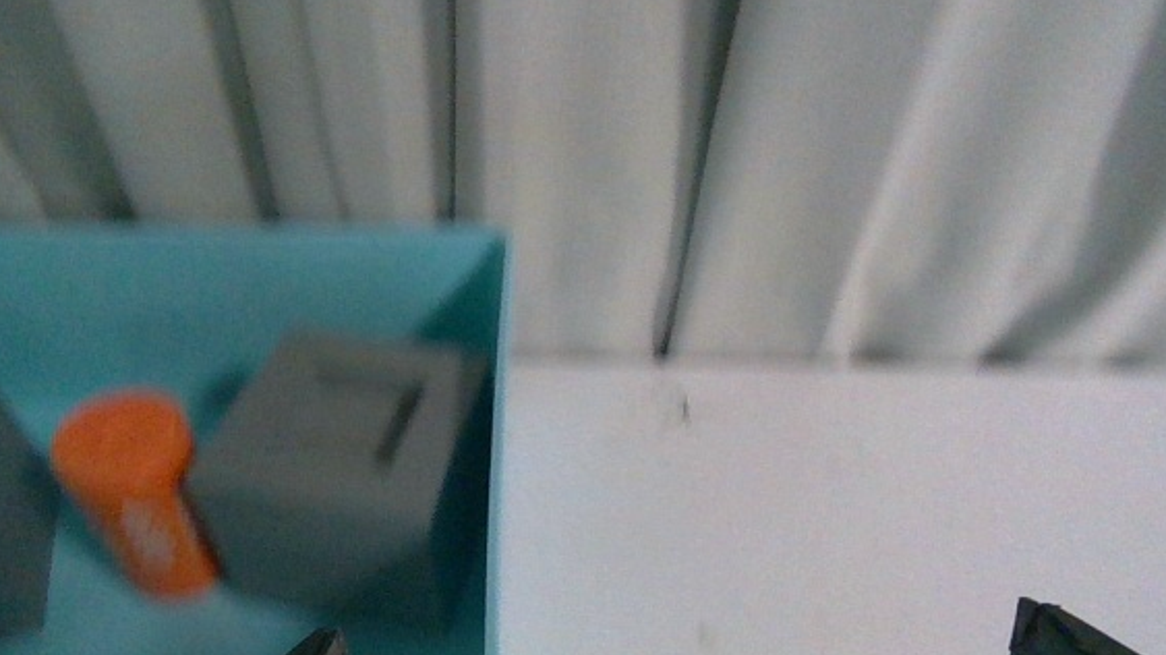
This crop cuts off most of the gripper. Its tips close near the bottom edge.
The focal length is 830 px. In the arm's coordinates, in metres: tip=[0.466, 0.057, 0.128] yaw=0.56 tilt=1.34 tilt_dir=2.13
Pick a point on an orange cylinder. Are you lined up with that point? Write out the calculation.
Orange cylinder: pixel (125, 444)
Where the gripper would land, going straight down: below the picture
Gap right in the picture ≈ -0.173 m
Gap up in the picture ≈ 0.161 m
Picture right, in the arm's axes = (cos(yaw), sin(yaw)) = (cos(0.56), sin(0.56)) = (0.847, 0.531)
Picture up, in the arm's axes = (-sin(yaw), cos(yaw)) = (-0.531, 0.847)
Move = gap right × picture right + gap up × picture up = -0.173 × (0.847, 0.531) + 0.161 × (-0.531, 0.847) = (-0.232, 0.045) m
Goal = tip + move = (0.466, 0.057) + (-0.232, 0.045) = (0.234, 0.102) m
Distance to move = √((-0.232)² + 0.045²) = 0.236 m
Lined up (within 0.02 m)? 0.236 ≥ 0.02, so no
